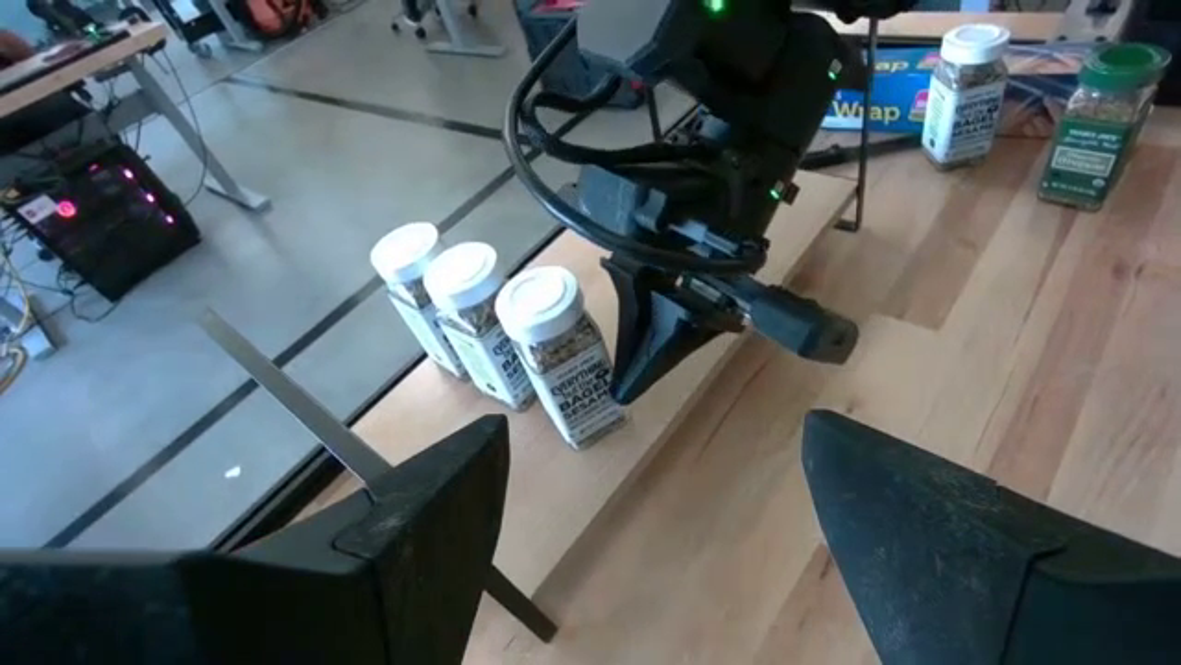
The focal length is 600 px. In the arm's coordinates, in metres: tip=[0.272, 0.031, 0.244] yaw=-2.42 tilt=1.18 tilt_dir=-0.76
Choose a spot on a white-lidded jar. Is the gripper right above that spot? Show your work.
White-lidded jar: at (403, 252)
Going straight down, the gripper lands: below the image
Gap right in the image: about -0.152 m
Gap up in the image: about 0.238 m
Image right, in the arm's axes = (cos(yaw), sin(yaw)) = (cos(-2.42), sin(-2.42)) = (-0.751, -0.661)
Image up, in the arm's axes = (-sin(yaw), cos(yaw)) = (0.661, -0.751)
Move = gap right * image right + gap up * image up = -0.152 * (-0.751, -0.661) + 0.238 * (0.661, -0.751) = (0.271, -0.078) m
Target = tip + move = (0.272, 0.031) + (0.271, -0.078) = (0.543, -0.047) m
Length of the move = sqrt(0.271^2 + (-0.078)^2) = 0.282 m
Lined up (within 0.02 m)? 0.282 >= 0.02, so no
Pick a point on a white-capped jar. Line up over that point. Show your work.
White-capped jar: at (547, 322)
Going straight down, the gripper lands: below the image
Gap right in the image: about -0.057 m
Gap up in the image: about 0.153 m
Image right, in the arm's axes = (cos(yaw), sin(yaw)) = (cos(-2.42), sin(-2.42)) = (-0.751, -0.661)
Image up, in the arm's axes = (-sin(yaw), cos(yaw)) = (0.661, -0.751)
Move = gap right * image right + gap up * image up = -0.057 * (-0.751, -0.661) + 0.153 * (0.661, -0.751) = (0.144, -0.077) m
Target = tip + move = (0.272, 0.031) + (0.144, -0.077) = (0.416, -0.046) m
Length of the move = sqrt(0.144^2 + (-0.077)^2) = 0.163 m
Lined up before the move (within 0.02 m)? 0.163 >= 0.02, so no
